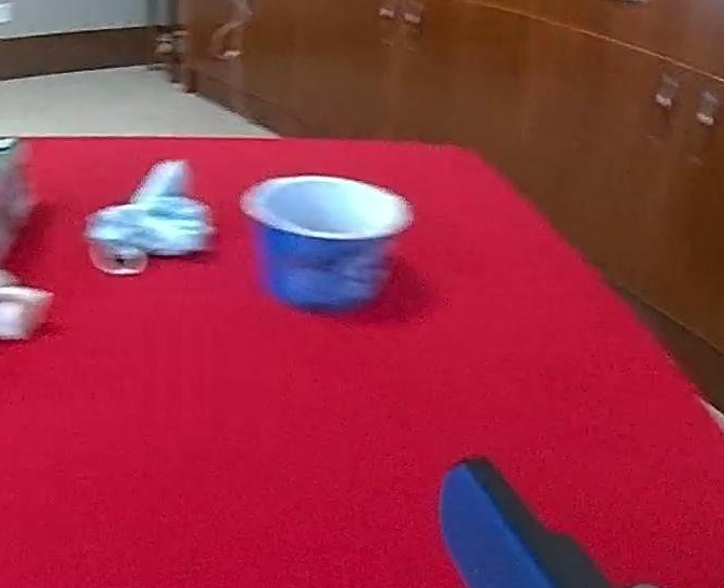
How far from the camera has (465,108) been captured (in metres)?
1.469

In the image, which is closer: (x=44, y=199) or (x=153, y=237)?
(x=153, y=237)

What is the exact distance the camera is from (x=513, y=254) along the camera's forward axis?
469 millimetres

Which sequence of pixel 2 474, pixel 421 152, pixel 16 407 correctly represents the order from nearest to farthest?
1. pixel 2 474
2. pixel 16 407
3. pixel 421 152

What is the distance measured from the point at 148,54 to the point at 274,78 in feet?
3.650

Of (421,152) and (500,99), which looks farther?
(500,99)

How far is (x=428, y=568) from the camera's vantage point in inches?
9.00

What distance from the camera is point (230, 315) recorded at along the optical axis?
13.75 inches

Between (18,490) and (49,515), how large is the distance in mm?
19

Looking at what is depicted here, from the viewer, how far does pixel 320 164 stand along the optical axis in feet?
1.875

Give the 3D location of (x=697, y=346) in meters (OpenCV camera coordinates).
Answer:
(0.668, 0.101, 1.167)

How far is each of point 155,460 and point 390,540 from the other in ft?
0.326

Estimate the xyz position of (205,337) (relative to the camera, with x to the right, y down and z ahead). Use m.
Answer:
(-0.079, 0.022, 0.328)

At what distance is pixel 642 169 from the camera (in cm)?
118.0

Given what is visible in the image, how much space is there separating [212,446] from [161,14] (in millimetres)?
2753

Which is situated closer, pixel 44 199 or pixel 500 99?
pixel 44 199

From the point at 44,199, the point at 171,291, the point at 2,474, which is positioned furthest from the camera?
the point at 44,199

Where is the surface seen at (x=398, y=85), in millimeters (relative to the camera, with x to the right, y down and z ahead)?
(110, -517, 1612)

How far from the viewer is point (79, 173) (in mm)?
494

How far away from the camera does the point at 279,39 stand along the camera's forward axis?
191.8 centimetres

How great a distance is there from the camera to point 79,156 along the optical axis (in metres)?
0.526

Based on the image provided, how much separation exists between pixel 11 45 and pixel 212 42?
93.9 centimetres

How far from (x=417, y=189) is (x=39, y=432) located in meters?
0.381
